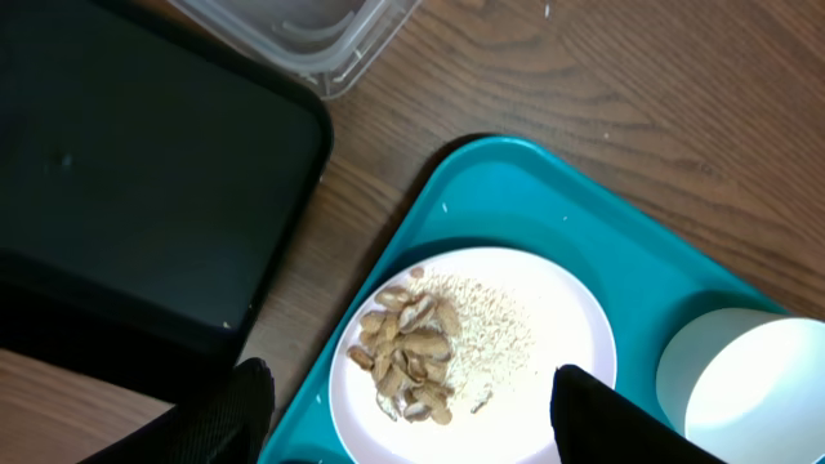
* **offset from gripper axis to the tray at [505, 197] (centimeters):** 5.8 to the right, 2.3 down
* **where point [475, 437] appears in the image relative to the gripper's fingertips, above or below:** below
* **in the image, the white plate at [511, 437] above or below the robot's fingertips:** below
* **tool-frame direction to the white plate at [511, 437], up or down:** down
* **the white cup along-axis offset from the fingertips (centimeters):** 15.8
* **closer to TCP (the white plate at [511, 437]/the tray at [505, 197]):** tray
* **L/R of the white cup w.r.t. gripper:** right
